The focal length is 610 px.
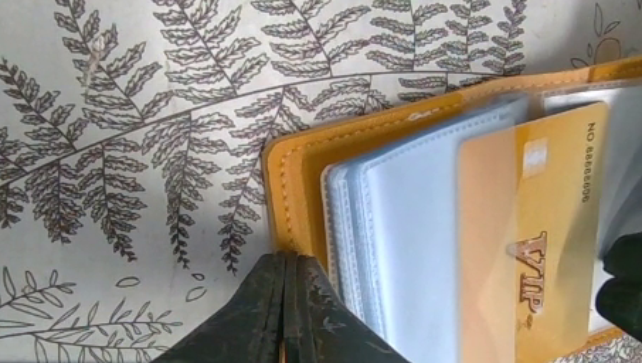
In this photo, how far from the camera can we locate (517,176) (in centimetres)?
16.7

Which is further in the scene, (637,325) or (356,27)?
(637,325)

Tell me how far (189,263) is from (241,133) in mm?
32

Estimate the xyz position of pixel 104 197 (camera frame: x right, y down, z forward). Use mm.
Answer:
(-45, 3, 124)

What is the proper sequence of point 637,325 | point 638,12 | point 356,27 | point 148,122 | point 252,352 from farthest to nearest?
point 638,12, point 637,325, point 356,27, point 148,122, point 252,352

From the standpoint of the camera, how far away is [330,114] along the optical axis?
148mm

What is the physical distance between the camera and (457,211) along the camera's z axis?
161 millimetres

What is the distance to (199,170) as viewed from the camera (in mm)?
134

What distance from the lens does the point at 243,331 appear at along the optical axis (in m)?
0.09

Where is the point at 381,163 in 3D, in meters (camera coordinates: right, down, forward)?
(0.014, -0.004, 0.144)

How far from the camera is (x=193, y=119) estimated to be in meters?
0.13

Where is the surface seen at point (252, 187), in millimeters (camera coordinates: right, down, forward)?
(-16, 2, 142)

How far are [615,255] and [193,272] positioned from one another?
126mm

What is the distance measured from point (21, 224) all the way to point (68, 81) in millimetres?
30

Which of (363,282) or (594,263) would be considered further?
(594,263)

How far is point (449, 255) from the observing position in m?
0.16

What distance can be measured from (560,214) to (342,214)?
0.07 metres

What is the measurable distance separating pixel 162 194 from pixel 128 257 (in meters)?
0.01

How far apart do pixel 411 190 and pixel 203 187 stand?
0.05 metres

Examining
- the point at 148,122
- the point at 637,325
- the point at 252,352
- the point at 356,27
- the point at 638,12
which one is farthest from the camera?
the point at 638,12

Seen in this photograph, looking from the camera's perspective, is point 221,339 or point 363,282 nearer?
point 221,339

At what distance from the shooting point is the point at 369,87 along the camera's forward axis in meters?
0.15

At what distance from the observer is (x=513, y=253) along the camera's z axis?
0.18 meters
